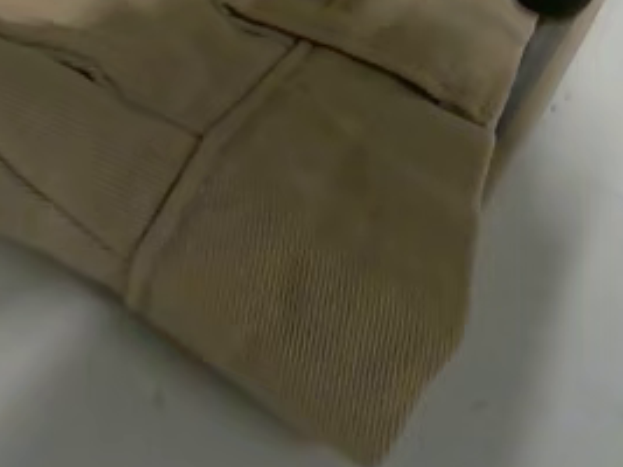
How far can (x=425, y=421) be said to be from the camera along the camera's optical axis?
0.14 metres

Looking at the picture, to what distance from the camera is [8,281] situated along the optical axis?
13.2cm

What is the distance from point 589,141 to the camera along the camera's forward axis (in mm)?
201

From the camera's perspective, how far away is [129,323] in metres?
0.13

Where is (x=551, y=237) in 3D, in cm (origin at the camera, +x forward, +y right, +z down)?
(17.5, 4.3, 0.0)

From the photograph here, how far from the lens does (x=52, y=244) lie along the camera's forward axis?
132mm

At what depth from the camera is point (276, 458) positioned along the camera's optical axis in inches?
4.99

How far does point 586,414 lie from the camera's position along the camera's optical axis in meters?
0.15

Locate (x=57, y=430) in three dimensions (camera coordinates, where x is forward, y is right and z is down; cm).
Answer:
(12.1, -3.4, 2.6)

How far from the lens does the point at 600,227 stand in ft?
0.59

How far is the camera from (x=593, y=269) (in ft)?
0.56
